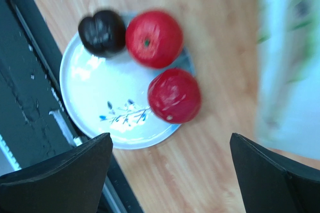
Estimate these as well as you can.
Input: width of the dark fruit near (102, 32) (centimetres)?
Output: My estimate is 6.0 centimetres.
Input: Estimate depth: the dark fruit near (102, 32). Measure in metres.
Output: Looks like 0.257 metres.
